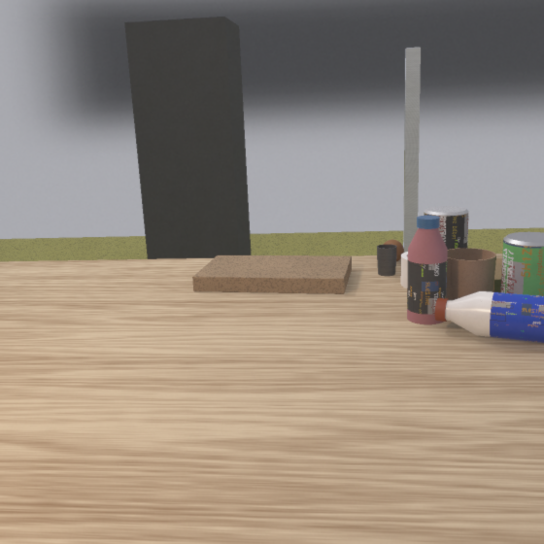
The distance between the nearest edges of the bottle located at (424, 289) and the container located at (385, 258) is 19 cm.
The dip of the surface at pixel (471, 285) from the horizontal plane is 87°.
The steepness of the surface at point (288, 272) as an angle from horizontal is 0°.
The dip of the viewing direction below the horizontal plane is 15°.
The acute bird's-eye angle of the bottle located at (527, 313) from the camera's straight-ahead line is 64°.
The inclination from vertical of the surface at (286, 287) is 0°.
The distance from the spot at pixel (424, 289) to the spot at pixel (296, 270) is 27 cm.
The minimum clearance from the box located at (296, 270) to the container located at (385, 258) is 5 cm.
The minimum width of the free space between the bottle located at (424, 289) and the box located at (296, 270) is 14 cm.
